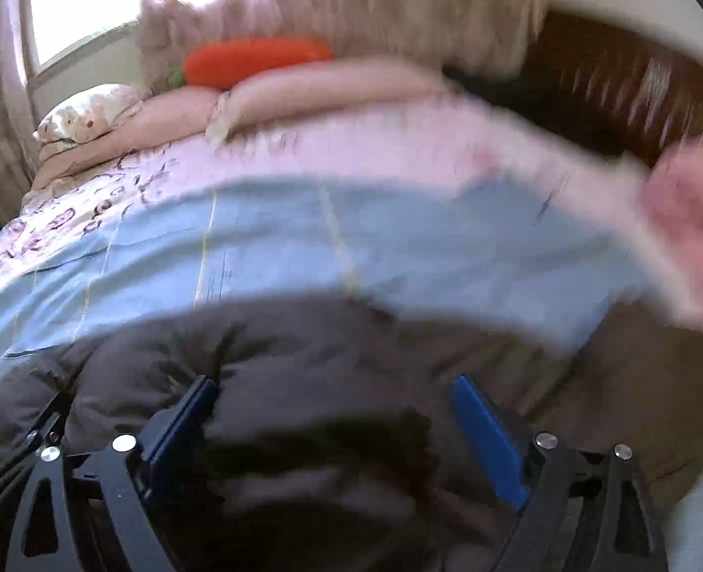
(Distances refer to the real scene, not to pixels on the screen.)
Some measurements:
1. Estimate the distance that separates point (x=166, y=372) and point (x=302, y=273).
approx. 18.1 cm
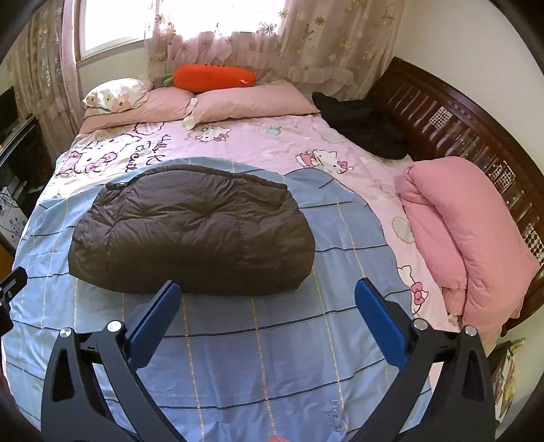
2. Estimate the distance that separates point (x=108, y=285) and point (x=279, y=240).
approx. 39.3 cm
